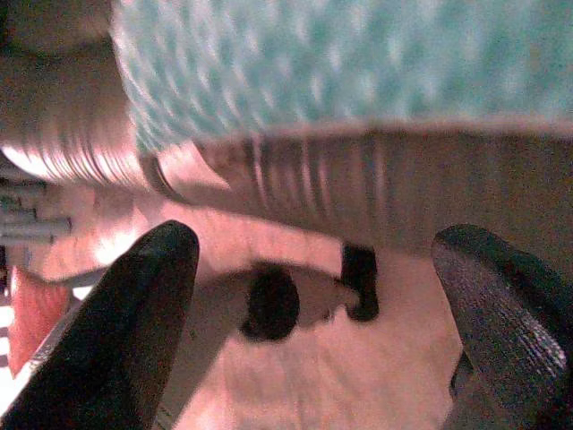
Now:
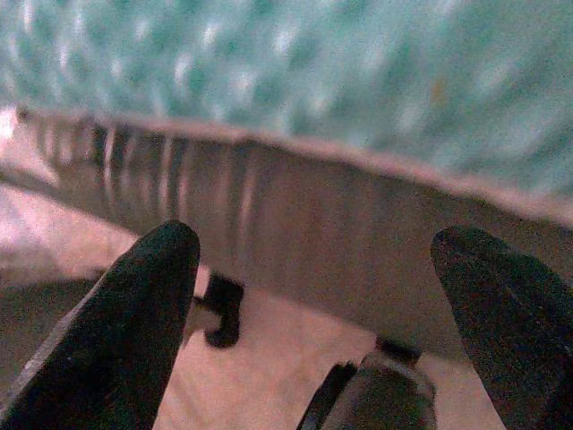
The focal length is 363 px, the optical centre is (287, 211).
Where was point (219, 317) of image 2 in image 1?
[358, 292]
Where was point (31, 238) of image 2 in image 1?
hidden
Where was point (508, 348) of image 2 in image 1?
on the gripper
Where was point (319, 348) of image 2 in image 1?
hidden
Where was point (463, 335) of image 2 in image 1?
on the gripper
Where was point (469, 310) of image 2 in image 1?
on the gripper
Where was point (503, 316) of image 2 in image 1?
on the gripper
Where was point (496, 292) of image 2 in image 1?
on the gripper
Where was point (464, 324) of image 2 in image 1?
on the gripper
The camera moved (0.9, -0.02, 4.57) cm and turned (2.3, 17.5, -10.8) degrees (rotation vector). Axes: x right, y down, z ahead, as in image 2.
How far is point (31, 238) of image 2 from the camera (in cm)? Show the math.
Match in image 1: hidden, so can't triangulate
Depth ~ 92.2 cm
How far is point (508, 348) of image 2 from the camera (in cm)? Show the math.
Match in image 1: it moves with the camera, so can't triangulate
Depth ~ 7.0 cm
